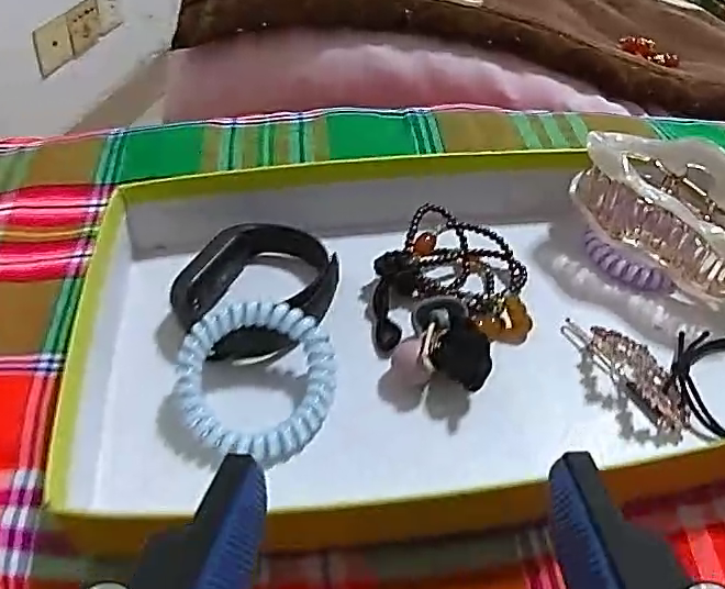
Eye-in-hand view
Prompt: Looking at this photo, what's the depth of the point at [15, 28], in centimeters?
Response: ~95.1 cm

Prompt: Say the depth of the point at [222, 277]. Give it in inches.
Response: ~10.3 in

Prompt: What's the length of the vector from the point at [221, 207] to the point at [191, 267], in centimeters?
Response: ~3.9 cm

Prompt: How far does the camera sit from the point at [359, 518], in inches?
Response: ~6.8 in

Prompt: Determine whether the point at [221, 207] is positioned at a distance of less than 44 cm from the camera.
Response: Yes

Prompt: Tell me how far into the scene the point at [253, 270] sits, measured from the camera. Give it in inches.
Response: ~10.9 in

